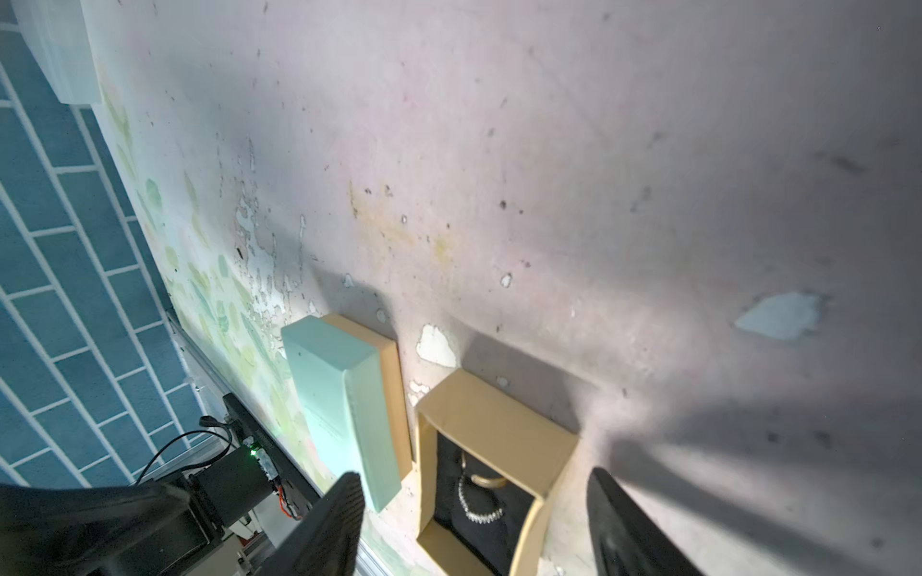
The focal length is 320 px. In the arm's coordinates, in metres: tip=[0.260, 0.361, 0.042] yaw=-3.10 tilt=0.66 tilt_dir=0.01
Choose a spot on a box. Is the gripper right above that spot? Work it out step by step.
Box: pixel (498, 419)
Where the gripper would land: (517, 421)
Gap right in the image ≈ -0.001 m
Gap up in the image ≈ 0.009 m
Image right, in the arm's axes = (cos(yaw), sin(yaw)) = (cos(-3.10), sin(-3.10)) = (-0.999, -0.042)
Image up, in the arm's axes = (-sin(yaw), cos(yaw)) = (0.042, -0.999)
Move = gap right × image right + gap up × image up = -0.001 × (-0.999, -0.042) + 0.009 × (0.042, -0.999) = (0.001, -0.009) m
New position = tip + move = (0.260, 0.361) + (0.001, -0.009) = (0.261, 0.352) m
Distance to move = √(0.001² + (-0.009)²) = 0.009 m
Lined up (within 0.02 m)? 0.009 < 0.02, so yes
